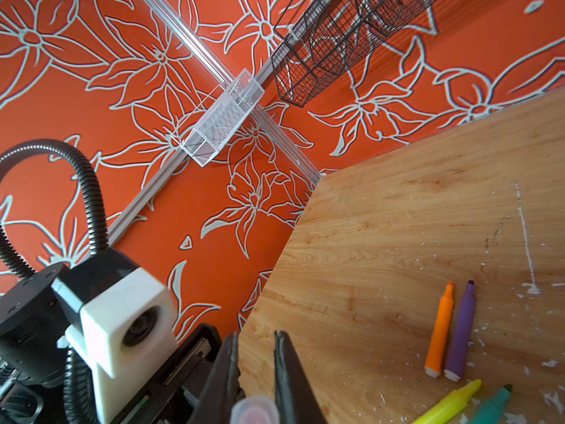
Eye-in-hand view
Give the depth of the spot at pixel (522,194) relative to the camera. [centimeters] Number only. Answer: 39.5
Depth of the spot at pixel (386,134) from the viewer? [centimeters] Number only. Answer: 71.9
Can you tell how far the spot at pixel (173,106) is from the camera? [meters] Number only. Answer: 0.699
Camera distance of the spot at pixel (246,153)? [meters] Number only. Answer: 0.829
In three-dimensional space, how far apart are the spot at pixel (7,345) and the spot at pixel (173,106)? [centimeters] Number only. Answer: 68.9
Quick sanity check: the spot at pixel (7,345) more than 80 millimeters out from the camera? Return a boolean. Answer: true
